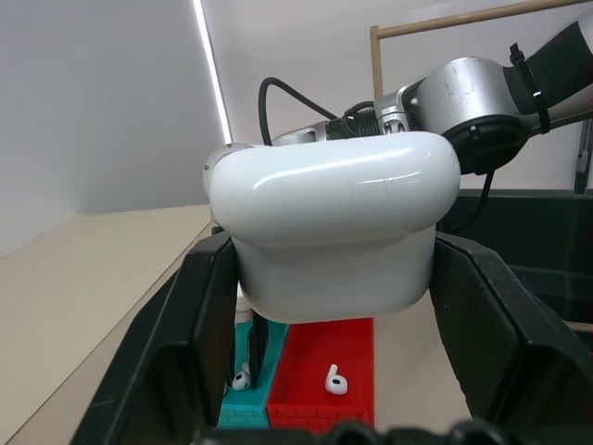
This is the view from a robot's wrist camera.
Could you estimate how far the point at (338, 172) is from the camera (millimeters)? Digits only. 75
Measure the straight-line distance from the point at (565, 109) to the point at (388, 234). Answer in millimeters. Digits only. 244
Quick one: depth of the point at (177, 315) (millimeters)? Digits only. 65
Give the depth of the point at (565, 109) relative to the camera. Answer in millimeters. Digits only. 244
what is distance of the point at (388, 234) to the camera
Answer in millimeters. Digits only. 79
Give the 3D distance separating the point at (338, 172) and the point at (297, 305). Answer in millimeters. Digits only. 38
